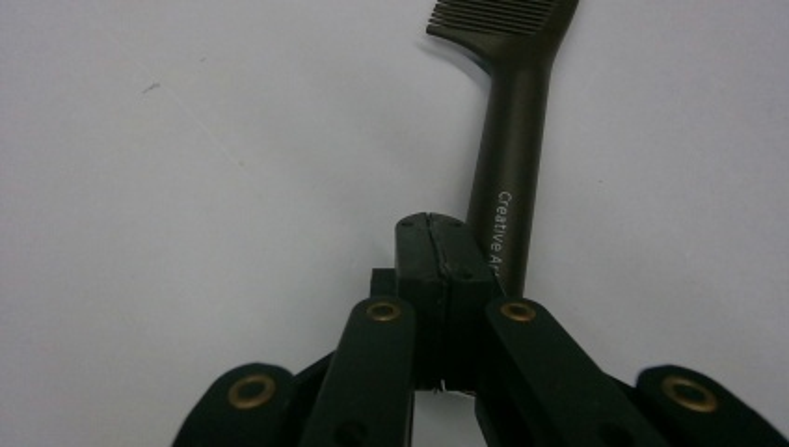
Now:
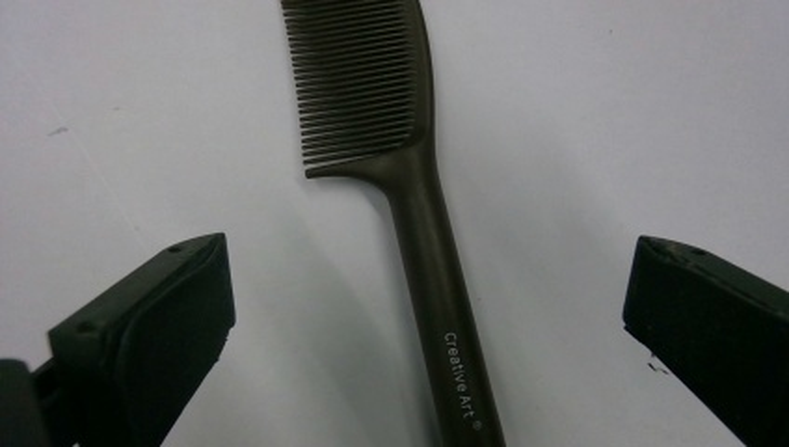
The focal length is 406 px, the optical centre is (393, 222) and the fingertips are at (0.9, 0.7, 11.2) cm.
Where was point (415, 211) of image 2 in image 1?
[517, 86]
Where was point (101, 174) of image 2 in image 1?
[197, 118]
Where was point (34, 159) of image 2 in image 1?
[132, 115]
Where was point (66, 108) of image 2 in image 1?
[156, 66]
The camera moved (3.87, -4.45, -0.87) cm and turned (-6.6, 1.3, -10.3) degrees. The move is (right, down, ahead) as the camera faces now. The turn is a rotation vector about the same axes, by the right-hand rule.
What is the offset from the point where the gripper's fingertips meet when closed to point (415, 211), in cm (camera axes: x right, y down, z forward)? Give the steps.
In image 1: (517, 86)
Lens distortion: small
Corrected for the turn = (517, 86) rotated by (6.6, -1.3, 10.3) degrees = (540, 58)
Parallax in y = 58 − 211 = -153 px
Pixels from centre = 58 − 222 = -164 px
Depth = (focal length × move down − pixels from centre × move ahead) / parallax = (406 × (-4.45) − (-164) × (-0.87)) / (-153) = (-1806.7 − 142.68) / (-153) = -1949.38 / (-153) = 12.7 cm
Right of the camera = (x − centre x) × depth / focal length = (415 − 393) × 12.7 / 406 = 0.7 cm
Down from the camera = (y − centre y) × depth / focal length = (211 − 222) × 12.7 / 406 = -0.3 cm
From the fingertips = (right, down, depth) − fingertips = (0.7, -0.3, 12.7) − (0.9, 0.7, 11.2) = (-0.2, -1.0, 1.5) cm
Between the fingers? no
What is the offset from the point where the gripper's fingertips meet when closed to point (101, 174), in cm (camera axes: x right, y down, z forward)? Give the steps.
In image 1: (197, 118)
Lens distortion: small
Corrected for the turn = (197, 118) rotated by (6.6, -1.3, 10.3) degrees = (204, 28)
Parallax in y = 28 − 174 = -146 px
Pixels from centre = 28 − 222 = -194 px
Depth = (focal length × move down − pixels from centre × move ahead) / parallax = (406 × (-4.45) − (-194) × (-0.87)) / (-146) = (-1806.7 − 168.78) / (-146) = -1975.48 / (-146) = 13.5 cm
Right of the camera = (x − centre x) × depth / focal length = (101 − 393) × 13.5 / 406 = -9.7 cm
Down from the camera = (y − centre y) × depth / focal length = (174 − 222) × 13.5 / 406 = -1.6 cm
From the fingertips = (right, down, depth) − fingertips = (-9.7, -1.6, 13.5) − (0.9, 0.7, 11.2) = (-10.6, -2.3, 2.3) cm
Between the fingers? no
